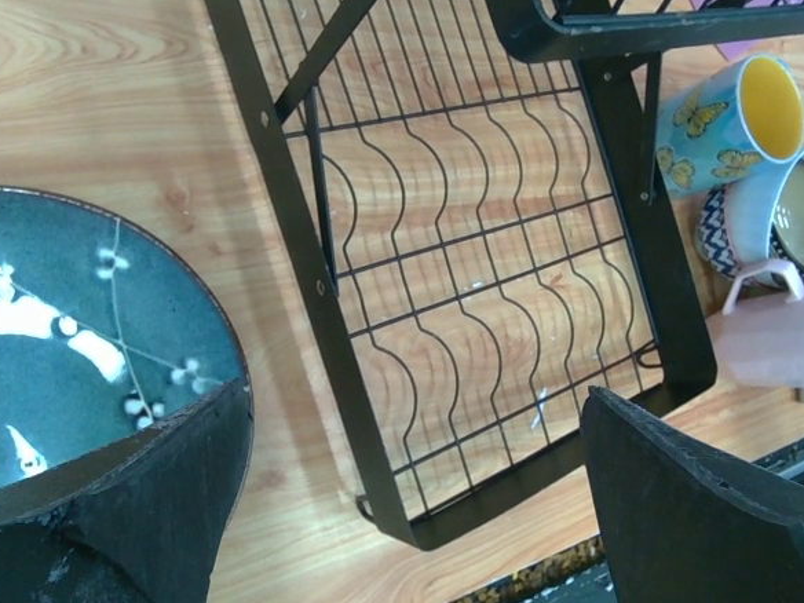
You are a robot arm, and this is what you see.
1. Suppose a haze effect is added that grows stronger toward the top of the picture; which of the blue butterfly mug at (731, 124) or the pink mug at (792, 337) looks hazier?
the blue butterfly mug
2. Sorting the pink mug at (792, 337) and the blue butterfly mug at (731, 124) by pixel row counted from the top, smallest first, which ends up first in the list: the blue butterfly mug at (731, 124) or the pink mug at (792, 337)?
the blue butterfly mug
3. If a hook dragged the blue butterfly mug at (731, 124) horizontally until it reached the nearer side edge of the picture, would it move left or right?
right
